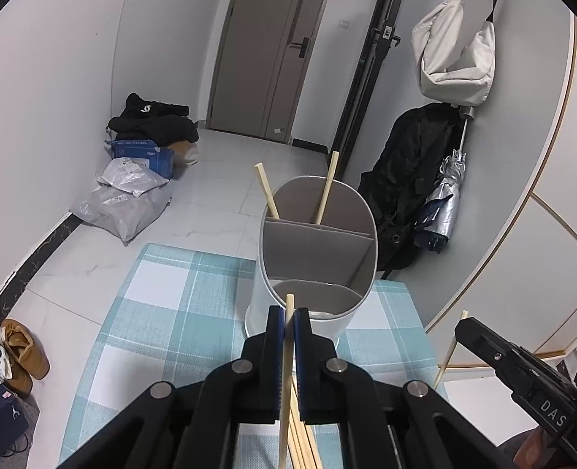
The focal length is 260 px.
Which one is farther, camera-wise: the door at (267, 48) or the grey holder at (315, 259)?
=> the door
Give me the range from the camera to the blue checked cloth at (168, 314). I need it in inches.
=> ~11.0 inches
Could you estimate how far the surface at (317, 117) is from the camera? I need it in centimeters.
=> ~232.9 centimeters
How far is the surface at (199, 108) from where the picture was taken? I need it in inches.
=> ~88.7 inches
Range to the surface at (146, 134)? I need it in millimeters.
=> ~1002 millimeters
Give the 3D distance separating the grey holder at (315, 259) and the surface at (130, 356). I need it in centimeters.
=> ~22.5 centimeters
